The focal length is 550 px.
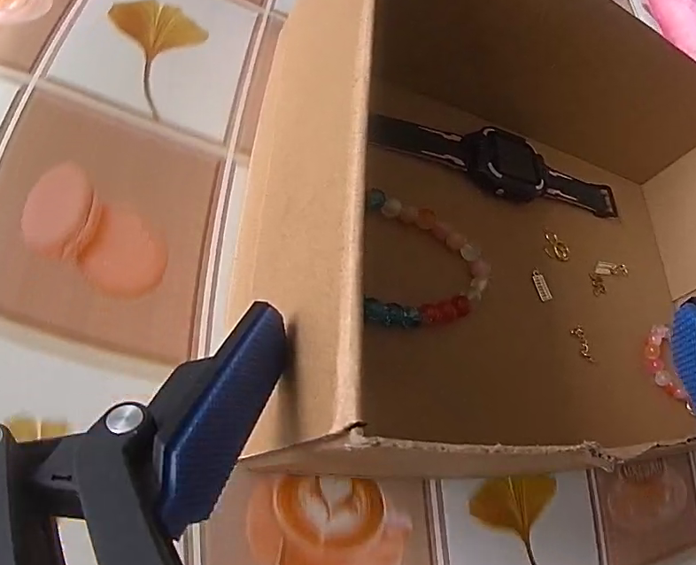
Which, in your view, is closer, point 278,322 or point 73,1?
point 278,322

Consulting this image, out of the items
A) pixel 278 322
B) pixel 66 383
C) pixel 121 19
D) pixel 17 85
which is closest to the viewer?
pixel 278 322

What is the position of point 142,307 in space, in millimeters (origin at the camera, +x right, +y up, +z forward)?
(-77, -12, 192)

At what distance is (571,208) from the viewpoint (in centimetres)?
31.0

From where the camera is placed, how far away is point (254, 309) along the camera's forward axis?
12.9 centimetres

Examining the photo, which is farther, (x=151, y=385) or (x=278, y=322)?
(x=151, y=385)

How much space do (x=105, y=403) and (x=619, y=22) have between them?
0.956 ft

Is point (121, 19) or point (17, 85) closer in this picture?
point (17, 85)

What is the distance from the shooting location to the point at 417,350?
9.15 inches

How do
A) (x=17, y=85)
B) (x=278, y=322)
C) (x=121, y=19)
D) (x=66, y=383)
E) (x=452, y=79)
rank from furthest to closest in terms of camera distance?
(x=452, y=79), (x=121, y=19), (x=17, y=85), (x=66, y=383), (x=278, y=322)

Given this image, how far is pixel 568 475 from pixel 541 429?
0.031m

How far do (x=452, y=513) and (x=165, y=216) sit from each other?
16.6 centimetres

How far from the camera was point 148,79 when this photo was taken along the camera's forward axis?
0.222 metres

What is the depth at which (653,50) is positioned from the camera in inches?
9.67

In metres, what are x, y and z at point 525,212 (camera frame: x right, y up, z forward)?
(0.099, 0.038, 0.291)

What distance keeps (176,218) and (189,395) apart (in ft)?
0.428

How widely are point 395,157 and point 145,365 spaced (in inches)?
6.17

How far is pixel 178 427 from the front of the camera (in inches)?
3.39

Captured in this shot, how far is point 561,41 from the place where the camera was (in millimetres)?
247

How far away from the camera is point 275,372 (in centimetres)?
12.5

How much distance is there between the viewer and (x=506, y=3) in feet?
0.751

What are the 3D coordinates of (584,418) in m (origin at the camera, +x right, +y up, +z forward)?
(0.117, -0.075, 0.258)

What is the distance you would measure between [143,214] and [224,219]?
3.4 cm
